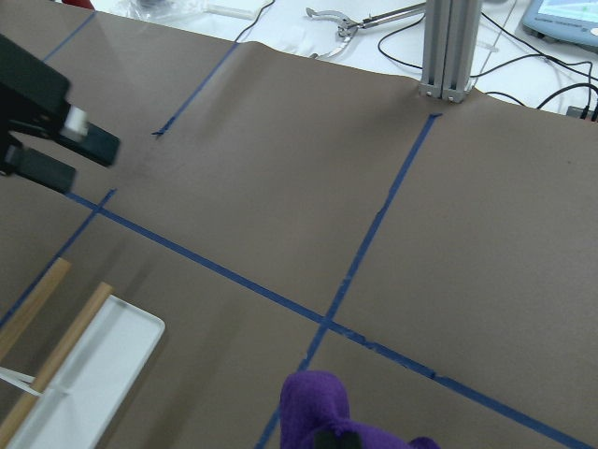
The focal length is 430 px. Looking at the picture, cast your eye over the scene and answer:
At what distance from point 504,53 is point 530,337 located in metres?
0.578

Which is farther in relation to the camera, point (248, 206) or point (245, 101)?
point (245, 101)

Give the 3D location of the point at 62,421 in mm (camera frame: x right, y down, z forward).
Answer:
(-278, 232, 503)

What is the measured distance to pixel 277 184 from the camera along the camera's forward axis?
0.623 m

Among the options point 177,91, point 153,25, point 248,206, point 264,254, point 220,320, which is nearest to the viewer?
point 220,320

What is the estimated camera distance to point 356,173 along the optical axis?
606 mm

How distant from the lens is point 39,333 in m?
0.573

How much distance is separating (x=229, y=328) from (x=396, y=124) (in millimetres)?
373

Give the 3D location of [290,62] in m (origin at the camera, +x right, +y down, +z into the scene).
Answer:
(-0.018, -0.281, 0.756)

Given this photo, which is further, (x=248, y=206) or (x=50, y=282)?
(x=248, y=206)

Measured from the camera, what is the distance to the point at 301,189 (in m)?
0.611

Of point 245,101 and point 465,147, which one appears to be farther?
point 245,101

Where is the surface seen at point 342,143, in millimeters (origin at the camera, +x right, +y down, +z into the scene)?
(62, -117, 638)

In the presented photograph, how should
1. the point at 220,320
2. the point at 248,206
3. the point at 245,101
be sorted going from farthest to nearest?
1. the point at 245,101
2. the point at 248,206
3. the point at 220,320

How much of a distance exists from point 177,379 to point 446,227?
37.0cm

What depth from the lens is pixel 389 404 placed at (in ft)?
1.463

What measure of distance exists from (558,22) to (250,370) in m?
0.809

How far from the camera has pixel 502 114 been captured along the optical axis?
0.607 m

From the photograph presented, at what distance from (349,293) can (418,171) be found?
197 mm

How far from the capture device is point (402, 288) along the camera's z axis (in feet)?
1.663

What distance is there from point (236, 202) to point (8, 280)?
0.354 m

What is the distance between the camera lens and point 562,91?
2.375 feet

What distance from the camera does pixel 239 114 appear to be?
71.4 centimetres
